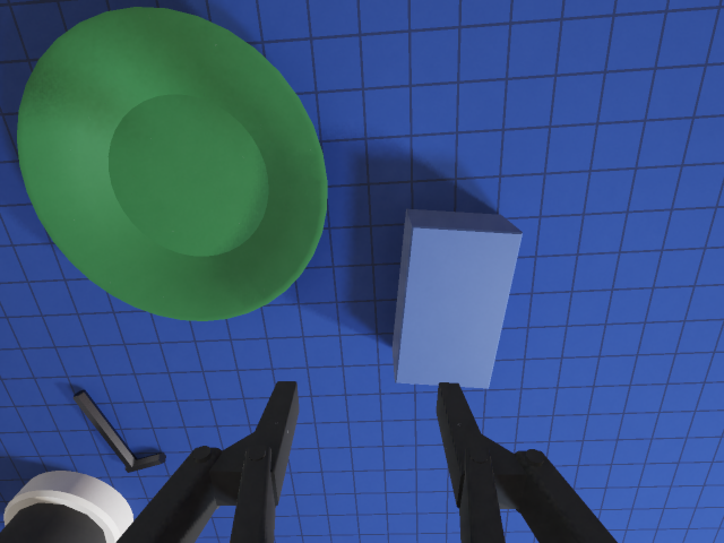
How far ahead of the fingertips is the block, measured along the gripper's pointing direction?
7.1 centimetres forward.

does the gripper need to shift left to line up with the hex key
Yes

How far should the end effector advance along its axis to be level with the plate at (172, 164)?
The plate: 10.6 centimetres.

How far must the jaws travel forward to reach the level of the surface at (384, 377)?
Still 10.5 centimetres.

